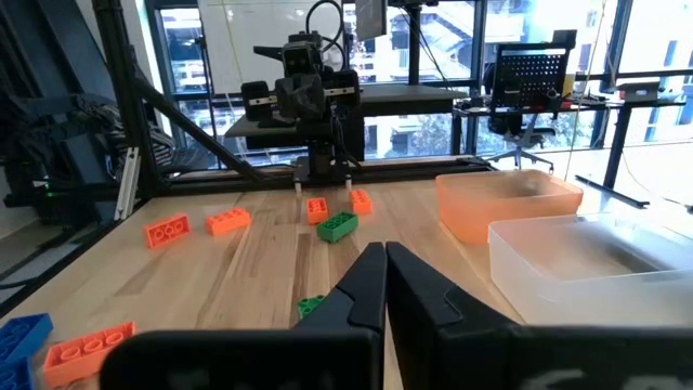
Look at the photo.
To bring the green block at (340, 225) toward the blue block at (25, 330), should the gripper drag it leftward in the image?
Yes
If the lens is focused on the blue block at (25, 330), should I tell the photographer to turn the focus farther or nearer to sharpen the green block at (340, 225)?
Farther
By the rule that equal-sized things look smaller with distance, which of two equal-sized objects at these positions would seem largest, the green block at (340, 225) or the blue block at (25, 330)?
The blue block
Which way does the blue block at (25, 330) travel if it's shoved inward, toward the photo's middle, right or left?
Right
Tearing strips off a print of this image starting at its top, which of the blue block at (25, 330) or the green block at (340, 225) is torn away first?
The green block
